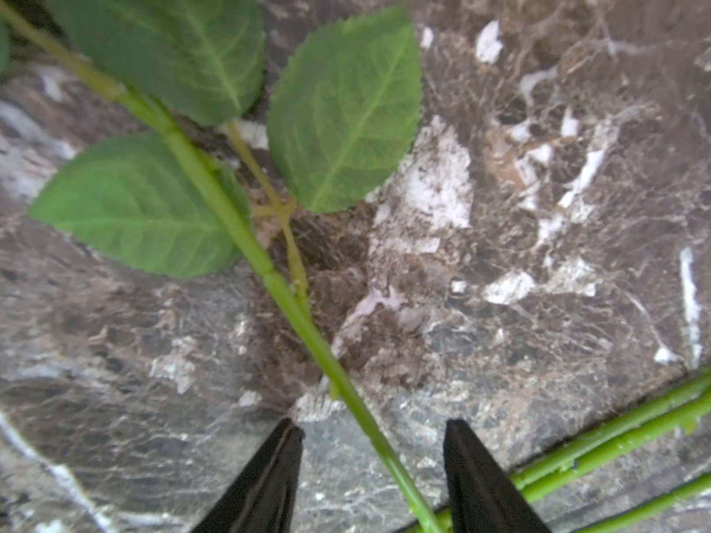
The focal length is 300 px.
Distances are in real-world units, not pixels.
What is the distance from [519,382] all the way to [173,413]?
0.404ft

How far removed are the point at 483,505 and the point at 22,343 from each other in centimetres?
12.9

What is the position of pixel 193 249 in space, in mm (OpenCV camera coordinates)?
(-43, -4, 82)

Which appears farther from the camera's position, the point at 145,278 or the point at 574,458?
the point at 574,458

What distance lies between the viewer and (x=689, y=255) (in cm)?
10.3

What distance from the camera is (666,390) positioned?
12.0 centimetres

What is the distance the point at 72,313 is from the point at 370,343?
87 millimetres

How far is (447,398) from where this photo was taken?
11.0cm

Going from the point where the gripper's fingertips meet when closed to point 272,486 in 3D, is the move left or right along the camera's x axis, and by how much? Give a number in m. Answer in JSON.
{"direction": "left", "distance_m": 0.024}

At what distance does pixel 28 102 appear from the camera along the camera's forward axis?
0.07 m

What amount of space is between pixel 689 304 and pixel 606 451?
6.5cm

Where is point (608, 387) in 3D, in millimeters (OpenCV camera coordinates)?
(104, 46, 117)

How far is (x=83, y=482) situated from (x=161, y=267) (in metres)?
0.08

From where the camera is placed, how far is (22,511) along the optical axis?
0.11 m

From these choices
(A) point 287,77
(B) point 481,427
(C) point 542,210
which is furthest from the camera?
(B) point 481,427

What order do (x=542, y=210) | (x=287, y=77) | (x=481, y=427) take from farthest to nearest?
1. (x=481, y=427)
2. (x=542, y=210)
3. (x=287, y=77)

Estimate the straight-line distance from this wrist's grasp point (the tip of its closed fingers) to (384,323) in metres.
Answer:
0.03

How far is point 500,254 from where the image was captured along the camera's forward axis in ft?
0.32

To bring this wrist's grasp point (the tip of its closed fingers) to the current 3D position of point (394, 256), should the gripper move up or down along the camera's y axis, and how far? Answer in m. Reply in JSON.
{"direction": "up", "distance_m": 0.053}

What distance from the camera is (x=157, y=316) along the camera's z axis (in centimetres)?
9.2

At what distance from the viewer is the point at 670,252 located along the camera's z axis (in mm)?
102

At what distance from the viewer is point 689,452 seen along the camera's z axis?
0.13m

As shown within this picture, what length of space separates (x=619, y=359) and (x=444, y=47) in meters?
0.13

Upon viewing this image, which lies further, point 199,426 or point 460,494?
point 199,426

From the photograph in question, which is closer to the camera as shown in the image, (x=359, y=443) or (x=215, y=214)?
(x=215, y=214)

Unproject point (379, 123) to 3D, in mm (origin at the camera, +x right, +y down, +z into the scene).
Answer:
(6, -32, 72)

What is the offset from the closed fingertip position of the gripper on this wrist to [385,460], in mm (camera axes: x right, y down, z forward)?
(4, 8, 0)
